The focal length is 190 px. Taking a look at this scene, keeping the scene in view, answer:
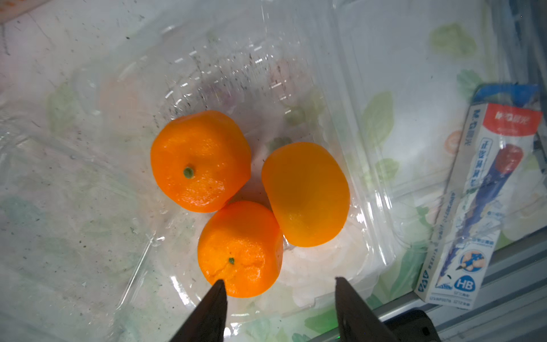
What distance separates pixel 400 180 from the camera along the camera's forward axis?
187 mm

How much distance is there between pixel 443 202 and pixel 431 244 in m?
0.042

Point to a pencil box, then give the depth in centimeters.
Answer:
[479,207], 17.5 centimeters

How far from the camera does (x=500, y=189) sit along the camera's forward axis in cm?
17.1

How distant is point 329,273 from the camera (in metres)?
0.205

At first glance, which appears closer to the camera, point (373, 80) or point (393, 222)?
point (373, 80)

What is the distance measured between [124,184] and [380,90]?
0.266 meters

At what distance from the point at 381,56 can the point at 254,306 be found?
0.268m

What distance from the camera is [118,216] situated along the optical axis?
0.207 meters

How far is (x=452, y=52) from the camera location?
16.6 centimetres

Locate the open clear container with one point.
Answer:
(237, 74)

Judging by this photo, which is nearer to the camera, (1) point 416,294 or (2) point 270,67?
(2) point 270,67

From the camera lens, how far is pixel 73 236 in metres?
0.213

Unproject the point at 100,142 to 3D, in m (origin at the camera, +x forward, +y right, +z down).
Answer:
(0.194, -0.177, -0.032)

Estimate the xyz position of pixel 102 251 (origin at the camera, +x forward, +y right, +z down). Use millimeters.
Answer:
(215, -194, 79)

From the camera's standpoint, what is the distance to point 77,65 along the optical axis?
0.600 ft

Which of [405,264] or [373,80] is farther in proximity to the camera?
[405,264]

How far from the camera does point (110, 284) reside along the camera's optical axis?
221 millimetres

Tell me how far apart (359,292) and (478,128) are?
18.1cm
